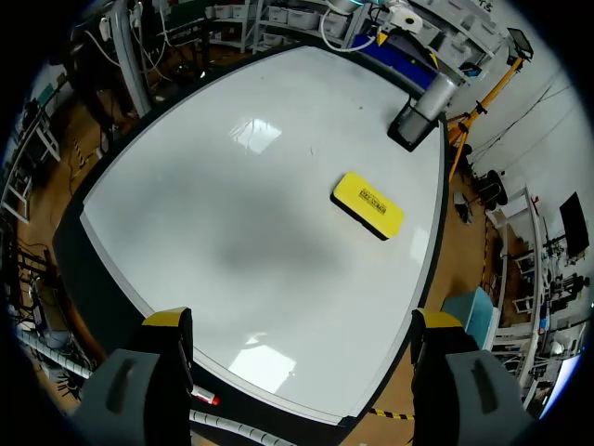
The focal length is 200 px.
**Question:** What is the true 3D distance from the surface at (x=157, y=106) to the surface at (x=245, y=291)?
**Answer:** 0.441 meters

**Question:** I want the one farther from the camera, the surface at (x=390, y=360) or the surface at (x=157, y=106).
**Answer:** The surface at (x=157, y=106)

**Question:** Depth to the surface at (x=245, y=291), please.
**Answer:** 0.216 meters

**Question:** Need depth of the surface at (x=330, y=181) from the camera.
**Answer:** 0.292 meters

**Question:** I'd like the distance from the camera to the surface at (x=252, y=96).
**Answer:** 0.335 meters

